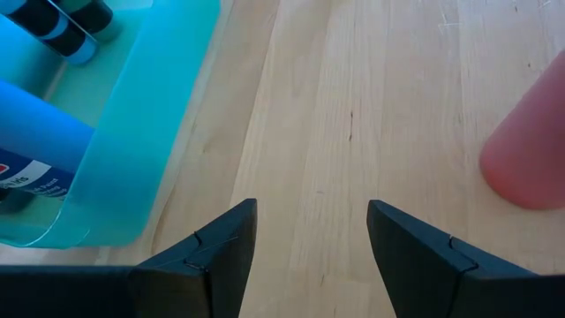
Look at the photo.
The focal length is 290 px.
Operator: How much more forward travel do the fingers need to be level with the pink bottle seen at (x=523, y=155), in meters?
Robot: 0.021 meters
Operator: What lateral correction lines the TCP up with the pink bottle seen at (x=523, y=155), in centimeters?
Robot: Right by 9.4 centimeters
